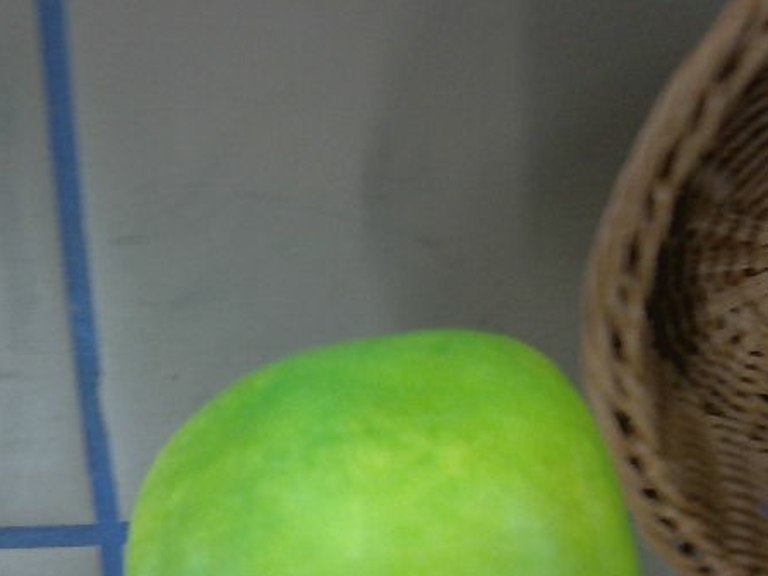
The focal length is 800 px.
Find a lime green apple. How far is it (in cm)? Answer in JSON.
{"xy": [381, 535], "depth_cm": 11.0}
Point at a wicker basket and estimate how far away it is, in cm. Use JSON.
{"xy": [731, 283], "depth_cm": 28.1}
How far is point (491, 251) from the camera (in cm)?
29.3
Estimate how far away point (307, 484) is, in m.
0.12
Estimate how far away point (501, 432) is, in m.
0.12
